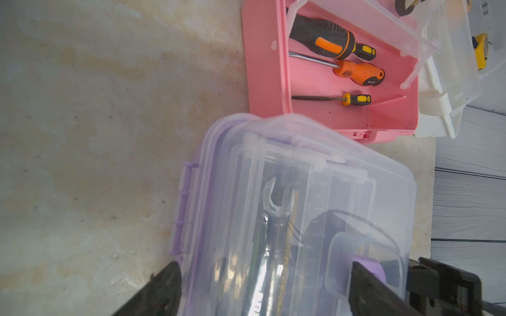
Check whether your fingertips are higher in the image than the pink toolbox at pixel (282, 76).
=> no
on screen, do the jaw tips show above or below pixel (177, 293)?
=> above
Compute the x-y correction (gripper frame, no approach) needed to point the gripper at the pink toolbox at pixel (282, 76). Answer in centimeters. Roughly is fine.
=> 2 centimeters to the right, 8 centimeters up
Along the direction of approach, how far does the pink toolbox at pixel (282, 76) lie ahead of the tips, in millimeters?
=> 83 millimeters
